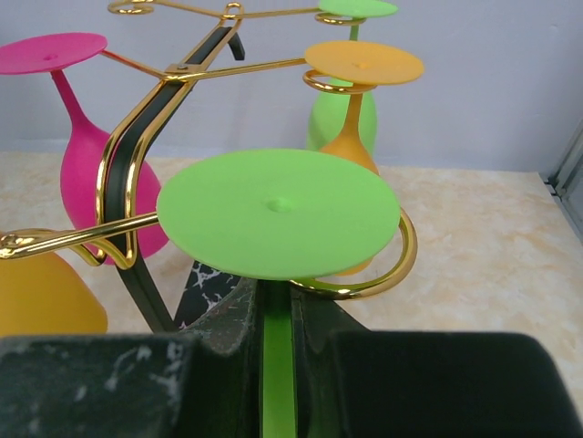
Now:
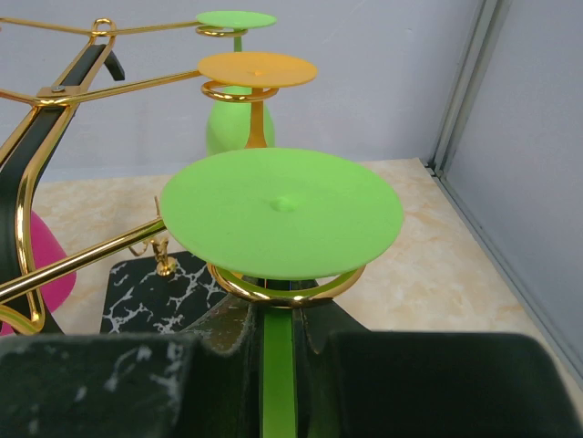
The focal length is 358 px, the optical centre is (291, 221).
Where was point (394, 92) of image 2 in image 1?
[522, 97]
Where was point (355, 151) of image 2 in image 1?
[464, 157]
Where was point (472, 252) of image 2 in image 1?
out of view
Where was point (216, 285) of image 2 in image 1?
hidden
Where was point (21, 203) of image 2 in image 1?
moved
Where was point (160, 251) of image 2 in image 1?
hidden
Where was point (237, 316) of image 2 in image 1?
on the gripper
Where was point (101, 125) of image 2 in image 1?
[213, 108]
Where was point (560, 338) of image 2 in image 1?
out of view
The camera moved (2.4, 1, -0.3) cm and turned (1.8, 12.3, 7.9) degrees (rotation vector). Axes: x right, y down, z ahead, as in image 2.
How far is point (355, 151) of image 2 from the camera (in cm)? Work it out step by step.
Same point in image 1: (464, 157)
Lens distortion: small
Without the rotation = (464, 157) rotated by (-1.8, -12.3, -7.9) degrees = (368, 156)
Parallax in x = 368 − 355 = 13 px
Pixels from centre = 368 − 291 = 77 px
Depth = (focal length × move right − pixels from centre × move ahead) ÷ parallax = (358 × 2.4 − 77 × (-0.3)) ÷ 13 = (859.2 − (-23.1)) ÷ 13 = 882.3 ÷ 13 = 67.9 cm
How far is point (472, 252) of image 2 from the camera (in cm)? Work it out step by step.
Same point in image 1: out of view, so can't triangulate
Estimated depth ≈ 49.5 cm
